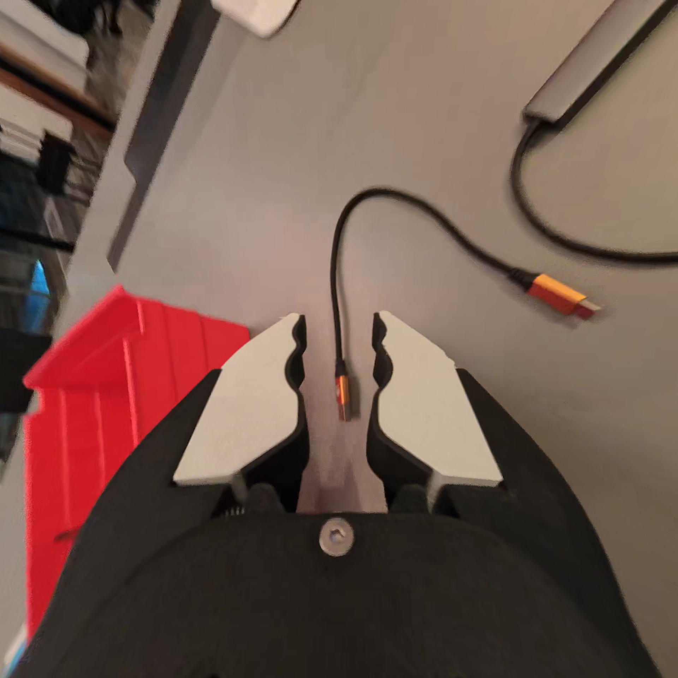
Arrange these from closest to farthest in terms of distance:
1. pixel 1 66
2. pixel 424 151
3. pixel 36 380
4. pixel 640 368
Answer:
pixel 640 368
pixel 424 151
pixel 36 380
pixel 1 66

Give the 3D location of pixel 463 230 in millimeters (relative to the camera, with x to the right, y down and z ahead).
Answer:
(72, -63, 165)

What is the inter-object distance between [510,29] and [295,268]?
0.620 ft

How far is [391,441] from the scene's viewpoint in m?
0.069

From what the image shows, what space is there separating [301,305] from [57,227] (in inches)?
159.06

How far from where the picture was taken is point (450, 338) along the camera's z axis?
0.166 m

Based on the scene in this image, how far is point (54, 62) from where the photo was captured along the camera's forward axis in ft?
8.149

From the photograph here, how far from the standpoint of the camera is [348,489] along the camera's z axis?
19.5cm

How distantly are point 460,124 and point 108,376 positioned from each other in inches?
14.52

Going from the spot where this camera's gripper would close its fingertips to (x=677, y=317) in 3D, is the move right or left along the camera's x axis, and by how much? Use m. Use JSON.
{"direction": "right", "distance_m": 0.140}

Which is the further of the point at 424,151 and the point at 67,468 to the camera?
the point at 67,468

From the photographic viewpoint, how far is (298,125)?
0.240 metres

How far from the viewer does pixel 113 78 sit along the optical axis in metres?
2.295

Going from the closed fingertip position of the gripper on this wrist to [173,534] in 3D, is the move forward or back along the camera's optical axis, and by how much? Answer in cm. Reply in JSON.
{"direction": "back", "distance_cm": 9.0}

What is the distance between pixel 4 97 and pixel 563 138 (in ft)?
13.867

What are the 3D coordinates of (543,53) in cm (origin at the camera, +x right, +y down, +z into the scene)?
(10.7, -14.9, 14.9)

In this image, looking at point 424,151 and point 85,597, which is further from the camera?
point 424,151

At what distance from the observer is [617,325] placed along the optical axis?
12.7cm

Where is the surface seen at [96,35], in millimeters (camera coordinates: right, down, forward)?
(-2169, -2723, 2549)

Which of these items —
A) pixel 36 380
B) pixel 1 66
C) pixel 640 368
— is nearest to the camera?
pixel 640 368

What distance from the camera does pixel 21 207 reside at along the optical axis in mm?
3635

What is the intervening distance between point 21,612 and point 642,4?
1186mm

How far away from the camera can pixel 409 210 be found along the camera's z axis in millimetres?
184

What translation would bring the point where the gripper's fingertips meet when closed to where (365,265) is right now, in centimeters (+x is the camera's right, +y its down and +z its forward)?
(1.8, -4.1, 5.6)

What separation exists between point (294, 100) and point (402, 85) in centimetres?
10.3

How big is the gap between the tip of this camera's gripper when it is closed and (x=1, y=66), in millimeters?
1987
